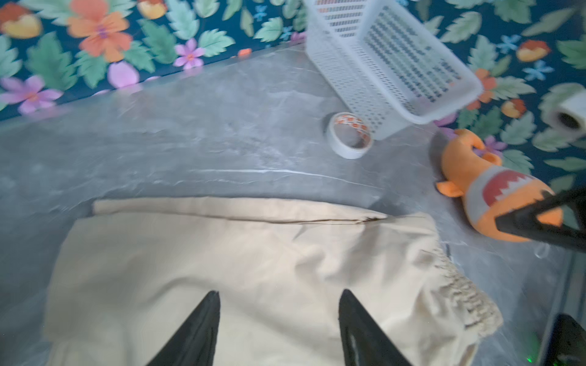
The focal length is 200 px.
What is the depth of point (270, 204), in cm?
30.4
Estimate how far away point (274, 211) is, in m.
0.304
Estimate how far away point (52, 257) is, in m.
0.236
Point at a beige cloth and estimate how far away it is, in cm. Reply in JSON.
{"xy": [279, 253], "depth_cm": 28.8}
